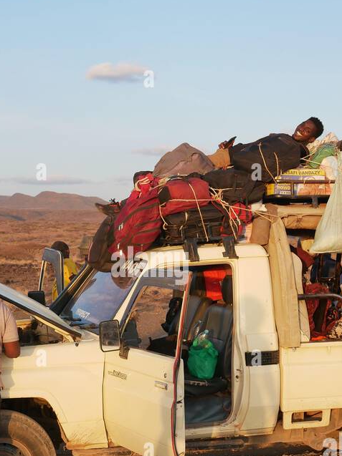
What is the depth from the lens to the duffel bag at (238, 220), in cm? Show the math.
Edge pixels: (237, 203), (237, 238)
Actual size across the view ≈ 29.9 cm
Size in pixels = 238 − 203 = 35 px
Focal length ≈ 780 px
Distance from the camera = focal length × actual size ÷ size in pixels = 780 × 29.9 ÷ 35 = 666.3 cm
